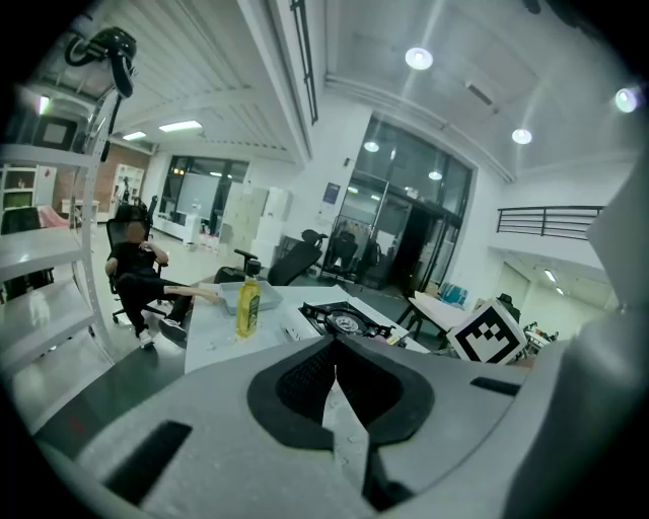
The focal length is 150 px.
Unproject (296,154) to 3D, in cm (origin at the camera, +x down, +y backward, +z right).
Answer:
(-206.4, -259.7, -66.4)

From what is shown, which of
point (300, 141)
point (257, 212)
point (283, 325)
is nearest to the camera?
point (283, 325)

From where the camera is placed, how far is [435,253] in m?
3.323

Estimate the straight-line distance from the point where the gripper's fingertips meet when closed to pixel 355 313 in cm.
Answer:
40.6

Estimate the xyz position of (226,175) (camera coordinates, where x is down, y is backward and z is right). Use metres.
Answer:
(-2.312, -3.395, -2.835)

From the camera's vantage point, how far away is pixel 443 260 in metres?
3.953

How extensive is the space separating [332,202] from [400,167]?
7.018 feet

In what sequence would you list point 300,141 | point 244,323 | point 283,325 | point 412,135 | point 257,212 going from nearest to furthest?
point 244,323, point 283,325, point 300,141, point 257,212, point 412,135

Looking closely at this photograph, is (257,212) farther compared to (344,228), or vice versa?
(344,228)

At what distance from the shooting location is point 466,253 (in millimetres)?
3446

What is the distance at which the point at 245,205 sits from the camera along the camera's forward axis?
288.9 cm

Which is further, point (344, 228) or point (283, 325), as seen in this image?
point (344, 228)

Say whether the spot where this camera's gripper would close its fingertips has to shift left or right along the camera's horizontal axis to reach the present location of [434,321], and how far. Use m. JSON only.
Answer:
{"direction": "right", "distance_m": 0.739}

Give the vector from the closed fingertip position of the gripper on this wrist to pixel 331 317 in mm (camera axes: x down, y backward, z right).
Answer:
(115, -324, -7)

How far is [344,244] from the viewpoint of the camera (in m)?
2.840

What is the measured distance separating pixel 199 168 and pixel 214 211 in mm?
1542

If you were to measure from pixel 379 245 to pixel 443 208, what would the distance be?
227.4 cm

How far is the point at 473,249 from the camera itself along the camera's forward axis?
328.9 centimetres

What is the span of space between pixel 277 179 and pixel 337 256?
7.393 ft

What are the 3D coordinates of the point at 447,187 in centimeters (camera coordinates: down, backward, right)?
(-217.3, -362.1, 344.3)

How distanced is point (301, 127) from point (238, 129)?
4.904 ft

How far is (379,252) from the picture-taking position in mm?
3529

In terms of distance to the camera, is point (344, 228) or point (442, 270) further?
point (442, 270)

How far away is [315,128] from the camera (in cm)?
299.9

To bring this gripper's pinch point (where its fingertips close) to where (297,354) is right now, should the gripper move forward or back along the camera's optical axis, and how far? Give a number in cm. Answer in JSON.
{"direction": "back", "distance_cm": 2.9}

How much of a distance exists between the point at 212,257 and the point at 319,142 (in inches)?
143.12

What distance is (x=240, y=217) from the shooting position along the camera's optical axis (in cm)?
291.9
